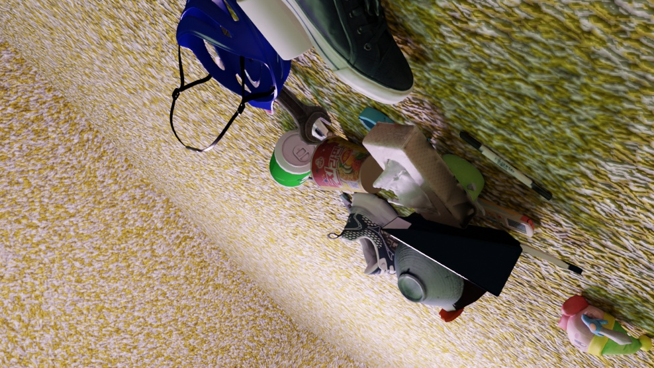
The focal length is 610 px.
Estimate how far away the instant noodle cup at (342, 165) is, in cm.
103.8
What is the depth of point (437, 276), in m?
1.017
